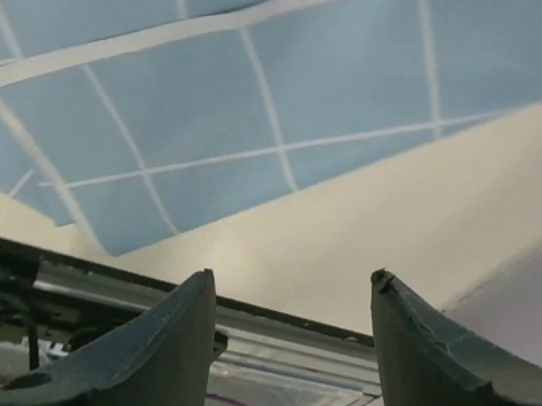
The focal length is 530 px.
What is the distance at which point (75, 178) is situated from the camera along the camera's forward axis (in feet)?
1.06

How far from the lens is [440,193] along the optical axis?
1.097 feet

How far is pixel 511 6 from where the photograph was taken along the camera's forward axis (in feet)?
0.72

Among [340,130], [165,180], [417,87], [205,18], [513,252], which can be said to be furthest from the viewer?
[513,252]

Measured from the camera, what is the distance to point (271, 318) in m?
0.49

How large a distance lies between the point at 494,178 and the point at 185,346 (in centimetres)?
27.4

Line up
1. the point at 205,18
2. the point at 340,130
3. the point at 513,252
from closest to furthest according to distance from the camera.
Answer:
the point at 205,18 < the point at 340,130 < the point at 513,252

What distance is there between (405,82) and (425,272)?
187 millimetres

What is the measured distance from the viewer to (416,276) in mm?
409

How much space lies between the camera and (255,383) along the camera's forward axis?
55.7cm

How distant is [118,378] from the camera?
75 millimetres

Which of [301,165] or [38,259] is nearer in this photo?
[301,165]

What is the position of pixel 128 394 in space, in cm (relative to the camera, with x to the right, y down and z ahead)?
(-1.9, 2.6, 7.1)

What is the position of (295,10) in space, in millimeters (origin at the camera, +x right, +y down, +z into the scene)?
(12, -88, 242)

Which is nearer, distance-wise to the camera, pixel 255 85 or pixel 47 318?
pixel 255 85

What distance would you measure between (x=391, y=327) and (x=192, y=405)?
0.05 meters

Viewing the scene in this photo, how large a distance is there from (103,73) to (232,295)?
0.723 feet

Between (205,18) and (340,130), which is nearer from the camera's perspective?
(205,18)

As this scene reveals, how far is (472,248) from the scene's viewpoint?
0.38m

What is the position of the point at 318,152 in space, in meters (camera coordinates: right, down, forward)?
(0.027, -0.028, 0.295)

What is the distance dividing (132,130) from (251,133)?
2.61 inches

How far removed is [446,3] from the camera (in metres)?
0.23

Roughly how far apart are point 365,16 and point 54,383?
217 millimetres
